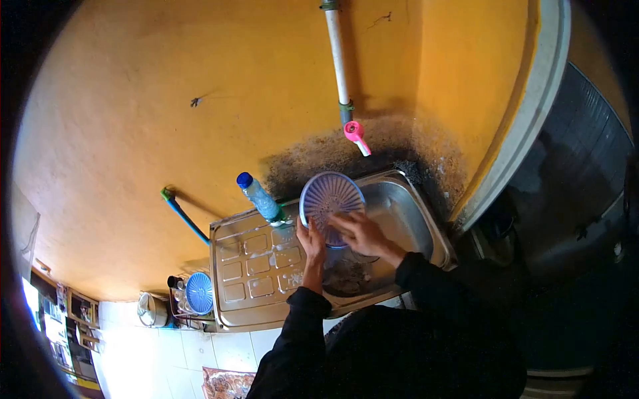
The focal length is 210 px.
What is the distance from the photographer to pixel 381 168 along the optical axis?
2.206ft

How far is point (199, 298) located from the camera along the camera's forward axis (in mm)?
740

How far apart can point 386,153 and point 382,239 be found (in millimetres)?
313

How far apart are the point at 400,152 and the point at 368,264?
1.258 feet

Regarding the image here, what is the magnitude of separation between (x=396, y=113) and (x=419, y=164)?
18.7 cm

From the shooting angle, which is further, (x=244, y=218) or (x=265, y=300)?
(x=244, y=218)

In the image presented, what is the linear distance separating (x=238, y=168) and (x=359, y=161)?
36.3cm

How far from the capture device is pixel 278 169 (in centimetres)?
56.7

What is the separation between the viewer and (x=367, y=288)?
58.0cm

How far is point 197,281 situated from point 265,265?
1.659 feet

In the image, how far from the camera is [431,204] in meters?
0.573

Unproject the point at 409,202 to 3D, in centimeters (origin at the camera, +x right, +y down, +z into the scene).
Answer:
(27.4, 0.3, 64.5)

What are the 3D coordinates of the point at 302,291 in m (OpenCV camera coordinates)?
(-0.051, 0.192, 0.407)

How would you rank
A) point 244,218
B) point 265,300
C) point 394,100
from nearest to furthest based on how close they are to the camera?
point 394,100, point 265,300, point 244,218

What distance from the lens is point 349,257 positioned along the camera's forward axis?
2.133ft

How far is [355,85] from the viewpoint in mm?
410

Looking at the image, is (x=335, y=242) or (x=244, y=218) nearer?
(x=335, y=242)

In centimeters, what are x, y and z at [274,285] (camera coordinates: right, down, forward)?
(-15.0, 24.1, 53.9)

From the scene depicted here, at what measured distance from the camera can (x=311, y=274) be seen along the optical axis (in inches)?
16.86

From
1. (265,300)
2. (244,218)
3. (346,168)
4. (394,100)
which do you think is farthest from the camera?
(244,218)

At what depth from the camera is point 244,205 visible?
662 millimetres

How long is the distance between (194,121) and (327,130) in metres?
0.327

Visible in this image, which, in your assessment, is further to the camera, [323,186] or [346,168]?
[346,168]
